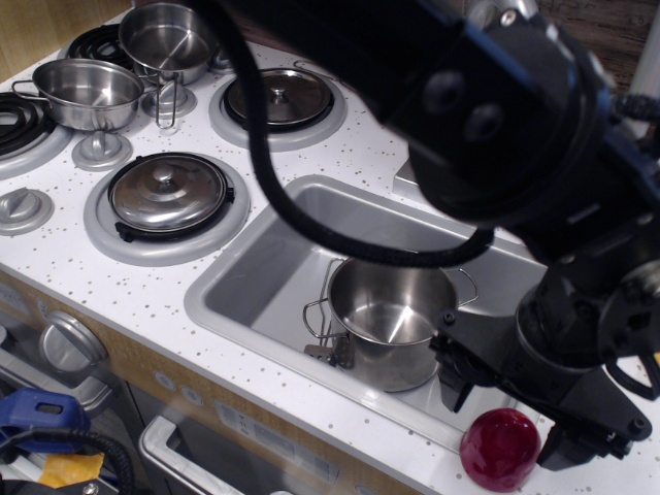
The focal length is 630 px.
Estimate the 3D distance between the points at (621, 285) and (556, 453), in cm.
14.4
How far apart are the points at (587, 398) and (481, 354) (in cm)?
4.9
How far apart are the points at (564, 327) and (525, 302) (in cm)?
2.7
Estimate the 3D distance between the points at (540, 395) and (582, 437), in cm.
2.9
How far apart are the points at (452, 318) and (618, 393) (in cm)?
8.0
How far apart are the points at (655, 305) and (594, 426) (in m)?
0.106
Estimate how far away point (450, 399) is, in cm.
32.8
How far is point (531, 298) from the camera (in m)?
0.257
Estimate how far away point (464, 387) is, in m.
0.308
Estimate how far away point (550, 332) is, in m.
0.244
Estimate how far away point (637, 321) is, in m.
0.221
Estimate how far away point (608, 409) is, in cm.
27.6
